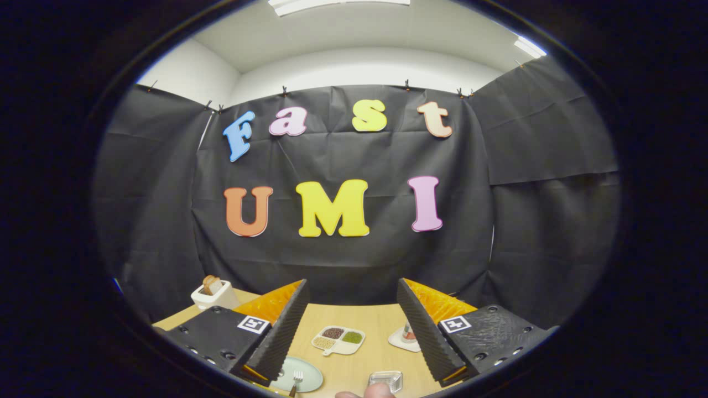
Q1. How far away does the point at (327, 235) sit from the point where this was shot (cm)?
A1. I'd say 85.2 centimeters.

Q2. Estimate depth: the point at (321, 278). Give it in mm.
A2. Roughly 816 millimeters from the viewpoint.

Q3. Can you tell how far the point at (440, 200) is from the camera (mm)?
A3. 877 millimeters, roughly.

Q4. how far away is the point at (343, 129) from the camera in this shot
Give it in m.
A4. Around 0.912 meters.

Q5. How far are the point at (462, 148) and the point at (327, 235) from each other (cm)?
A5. Straight line: 95.8 centimeters.

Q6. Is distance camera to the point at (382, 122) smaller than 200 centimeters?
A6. yes

